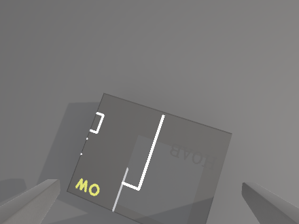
Pixel (292, 126) lies at roughly 142 mm from the camera.
Along the camera's viewing axis, the box @ (150, 167) is 122 mm out.
Seen from the camera, pixel (247, 163) lies at a depth of 141 mm.
The distance between the camera and pixel (5, 72) comes out to 172 mm.
